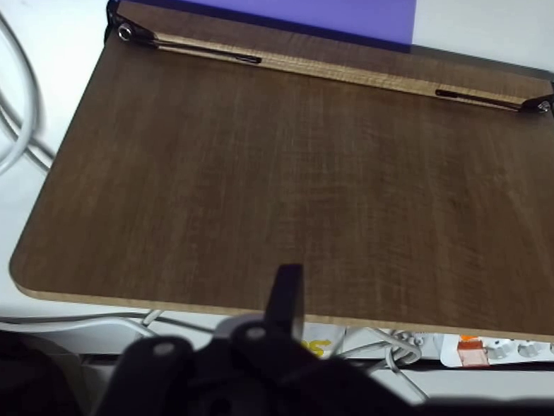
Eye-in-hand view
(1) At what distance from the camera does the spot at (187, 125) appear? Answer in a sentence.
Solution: The depth of the spot at (187, 125) is 398 millimeters.
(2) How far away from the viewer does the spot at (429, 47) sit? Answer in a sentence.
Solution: The z-distance from the camera to the spot at (429, 47) is 481 millimeters.
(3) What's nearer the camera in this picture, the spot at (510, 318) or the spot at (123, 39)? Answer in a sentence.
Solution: Of the two, the spot at (510, 318) and the spot at (123, 39), the one nearest the camera is the spot at (510, 318).
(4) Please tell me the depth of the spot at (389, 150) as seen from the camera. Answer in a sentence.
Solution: Looking through the camera, the spot at (389, 150) is about 410 millimeters away.
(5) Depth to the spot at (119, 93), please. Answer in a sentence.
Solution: The camera depth at the spot at (119, 93) is 409 millimeters.
